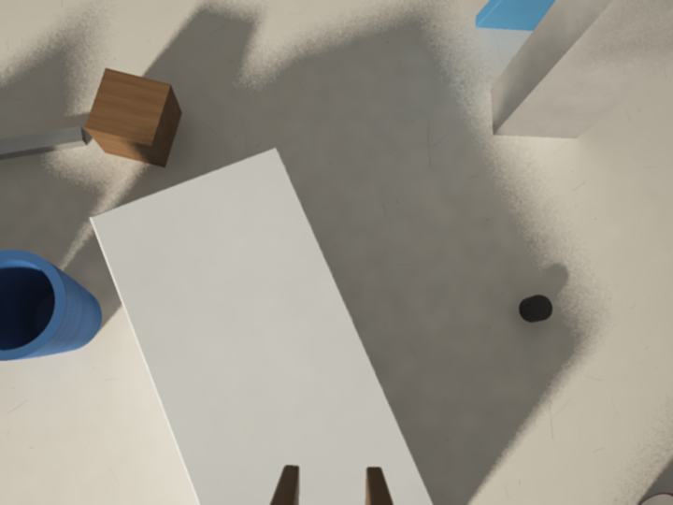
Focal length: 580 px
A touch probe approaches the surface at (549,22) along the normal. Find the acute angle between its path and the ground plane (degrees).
0
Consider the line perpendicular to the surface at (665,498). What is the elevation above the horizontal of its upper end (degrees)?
0
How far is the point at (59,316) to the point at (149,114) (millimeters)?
124
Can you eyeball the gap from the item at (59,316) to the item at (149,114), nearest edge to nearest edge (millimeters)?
79
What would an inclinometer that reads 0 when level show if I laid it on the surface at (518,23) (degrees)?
76
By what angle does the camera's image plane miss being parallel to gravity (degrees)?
77
